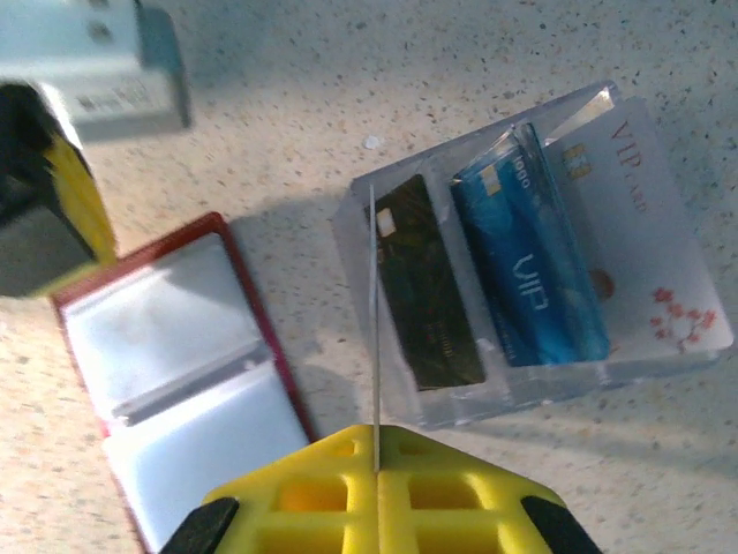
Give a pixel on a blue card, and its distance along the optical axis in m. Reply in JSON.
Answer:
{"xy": [531, 271], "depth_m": 0.164}

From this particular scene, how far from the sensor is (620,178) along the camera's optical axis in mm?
153

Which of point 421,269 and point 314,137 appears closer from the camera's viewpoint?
point 421,269

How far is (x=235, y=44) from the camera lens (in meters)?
0.24

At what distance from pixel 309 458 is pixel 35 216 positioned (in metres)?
0.14

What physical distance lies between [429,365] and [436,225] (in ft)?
0.19

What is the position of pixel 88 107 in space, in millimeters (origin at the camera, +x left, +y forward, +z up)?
(87, 137, 53)

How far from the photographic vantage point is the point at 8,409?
0.799 feet

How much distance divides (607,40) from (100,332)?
29.2 centimetres

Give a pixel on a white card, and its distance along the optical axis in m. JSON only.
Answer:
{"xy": [640, 231], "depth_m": 0.151}

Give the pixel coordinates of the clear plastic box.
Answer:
(507, 392)

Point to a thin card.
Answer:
[375, 346]

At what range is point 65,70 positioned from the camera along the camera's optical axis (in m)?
0.13

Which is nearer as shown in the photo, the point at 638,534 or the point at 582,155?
the point at 582,155

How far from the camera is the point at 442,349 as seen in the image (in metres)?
0.18

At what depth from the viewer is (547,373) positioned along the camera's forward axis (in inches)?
6.73

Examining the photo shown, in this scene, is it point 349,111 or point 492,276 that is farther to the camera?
point 349,111

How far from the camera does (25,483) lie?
0.783 ft

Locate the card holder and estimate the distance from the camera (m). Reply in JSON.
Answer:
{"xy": [173, 369], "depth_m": 0.222}

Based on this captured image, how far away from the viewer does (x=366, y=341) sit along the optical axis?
0.22 meters

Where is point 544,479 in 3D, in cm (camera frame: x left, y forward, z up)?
(-8.0, 20.6, -9.1)

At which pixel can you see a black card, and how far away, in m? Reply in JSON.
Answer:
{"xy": [427, 289], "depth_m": 0.183}

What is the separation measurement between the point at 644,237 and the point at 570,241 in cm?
2.4
